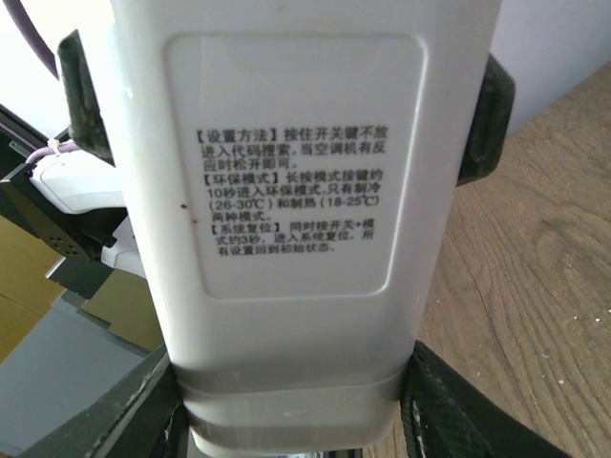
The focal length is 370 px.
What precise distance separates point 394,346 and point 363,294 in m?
0.017

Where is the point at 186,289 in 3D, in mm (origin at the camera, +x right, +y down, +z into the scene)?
(-21, 11, 68)

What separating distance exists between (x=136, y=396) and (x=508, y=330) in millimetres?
387

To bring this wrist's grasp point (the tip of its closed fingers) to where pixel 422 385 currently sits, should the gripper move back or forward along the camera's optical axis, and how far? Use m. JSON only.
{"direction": "back", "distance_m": 0.020}

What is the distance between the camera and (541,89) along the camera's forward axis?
593mm

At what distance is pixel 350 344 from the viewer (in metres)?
0.077

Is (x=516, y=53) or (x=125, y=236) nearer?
(x=125, y=236)

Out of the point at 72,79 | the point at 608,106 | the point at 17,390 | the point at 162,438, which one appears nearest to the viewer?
the point at 72,79

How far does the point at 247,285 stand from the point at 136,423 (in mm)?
31

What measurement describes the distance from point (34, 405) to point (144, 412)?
3.079 meters

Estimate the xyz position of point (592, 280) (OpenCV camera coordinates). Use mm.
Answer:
(263, 47, 336)

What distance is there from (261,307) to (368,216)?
1.05 inches

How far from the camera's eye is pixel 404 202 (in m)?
0.062

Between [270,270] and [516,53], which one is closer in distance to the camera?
[270,270]

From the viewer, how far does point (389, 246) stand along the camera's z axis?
0.066 meters

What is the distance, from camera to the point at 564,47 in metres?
0.559

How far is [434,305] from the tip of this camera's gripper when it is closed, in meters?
0.407

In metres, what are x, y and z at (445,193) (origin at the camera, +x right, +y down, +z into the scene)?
(0.024, -0.006, 0.063)

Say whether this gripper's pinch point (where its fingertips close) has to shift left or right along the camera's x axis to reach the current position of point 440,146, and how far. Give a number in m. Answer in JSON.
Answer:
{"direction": "right", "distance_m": 0.020}

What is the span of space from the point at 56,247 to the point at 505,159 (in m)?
0.588

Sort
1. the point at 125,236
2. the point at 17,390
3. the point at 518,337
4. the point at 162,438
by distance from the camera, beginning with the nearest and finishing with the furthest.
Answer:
the point at 162,438 → the point at 518,337 → the point at 125,236 → the point at 17,390

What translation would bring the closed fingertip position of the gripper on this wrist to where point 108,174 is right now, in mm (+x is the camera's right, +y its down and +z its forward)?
(-164, -80, 213)

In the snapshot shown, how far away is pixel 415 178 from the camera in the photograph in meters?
0.060

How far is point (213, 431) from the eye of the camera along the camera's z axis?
0.089 meters

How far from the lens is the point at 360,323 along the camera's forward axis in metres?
0.074

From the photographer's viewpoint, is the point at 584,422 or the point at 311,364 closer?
the point at 311,364

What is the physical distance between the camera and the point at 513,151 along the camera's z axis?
1.762 feet
